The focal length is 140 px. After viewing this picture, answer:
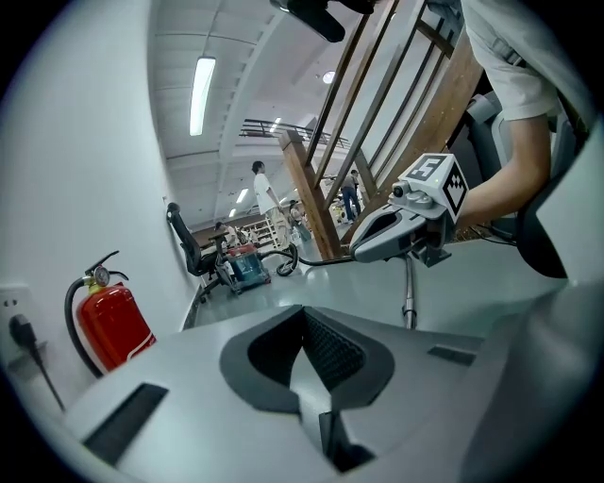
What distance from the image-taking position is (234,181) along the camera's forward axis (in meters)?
4.252

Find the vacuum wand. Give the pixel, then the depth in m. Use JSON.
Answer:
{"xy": [408, 294], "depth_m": 0.432}

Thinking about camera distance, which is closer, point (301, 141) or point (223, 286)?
point (301, 141)

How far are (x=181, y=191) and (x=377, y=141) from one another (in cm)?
482.4

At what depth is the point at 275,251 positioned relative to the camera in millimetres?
1511

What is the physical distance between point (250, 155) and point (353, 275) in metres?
3.402

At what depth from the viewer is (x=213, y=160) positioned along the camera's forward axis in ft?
8.451

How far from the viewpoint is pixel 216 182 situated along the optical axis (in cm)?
381.6

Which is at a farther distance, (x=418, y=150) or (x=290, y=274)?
(x=290, y=274)

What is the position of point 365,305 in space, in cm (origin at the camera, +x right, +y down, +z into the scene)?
(27.2, 28.3, 54.3)

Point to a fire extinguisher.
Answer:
(109, 324)

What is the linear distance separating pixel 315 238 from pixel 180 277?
1.345 m

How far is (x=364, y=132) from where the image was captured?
74.0 cm

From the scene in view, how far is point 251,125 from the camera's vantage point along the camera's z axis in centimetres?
319.7

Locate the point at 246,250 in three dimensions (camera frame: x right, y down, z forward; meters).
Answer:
(-0.542, 0.115, 1.349)

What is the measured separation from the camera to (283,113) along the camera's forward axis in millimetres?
3673

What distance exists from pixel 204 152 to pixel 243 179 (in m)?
1.984

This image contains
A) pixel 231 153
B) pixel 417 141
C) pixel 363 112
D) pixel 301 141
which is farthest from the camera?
pixel 231 153

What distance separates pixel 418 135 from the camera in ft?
1.894
